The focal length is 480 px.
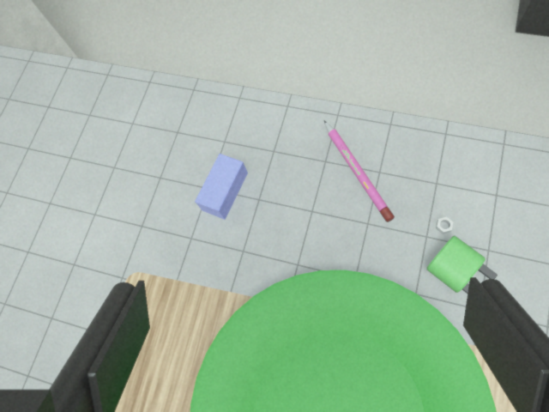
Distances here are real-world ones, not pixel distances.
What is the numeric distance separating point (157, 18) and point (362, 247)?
5.285 ft

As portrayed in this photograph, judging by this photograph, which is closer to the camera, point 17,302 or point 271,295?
point 271,295

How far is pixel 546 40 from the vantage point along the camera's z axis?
1.526 m

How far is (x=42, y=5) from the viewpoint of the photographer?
1.874 metres

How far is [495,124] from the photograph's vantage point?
1451 mm

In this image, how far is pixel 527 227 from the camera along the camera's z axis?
1.387 feet

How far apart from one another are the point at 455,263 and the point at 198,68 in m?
1.441

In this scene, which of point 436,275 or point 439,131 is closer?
point 436,275

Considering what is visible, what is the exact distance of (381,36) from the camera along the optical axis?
161.5 cm

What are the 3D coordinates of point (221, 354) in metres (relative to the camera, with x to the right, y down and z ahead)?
(-0.045, 0.125, 0.405)

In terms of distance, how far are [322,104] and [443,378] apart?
28.0cm

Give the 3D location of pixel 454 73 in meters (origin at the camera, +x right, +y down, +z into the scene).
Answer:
(0.576, -0.425, 1.530)

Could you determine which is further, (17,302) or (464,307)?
(17,302)

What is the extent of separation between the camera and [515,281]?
408 millimetres

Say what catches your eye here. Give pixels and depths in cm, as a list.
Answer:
- block [221, 186]: 44.6 cm
- nut [447, 221]: 43.0 cm
- plug [458, 265]: 39.6 cm
- pen [359, 173]: 45.1 cm

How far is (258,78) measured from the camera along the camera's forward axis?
5.324 ft

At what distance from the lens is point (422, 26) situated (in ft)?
5.275

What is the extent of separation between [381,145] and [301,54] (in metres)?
1.252
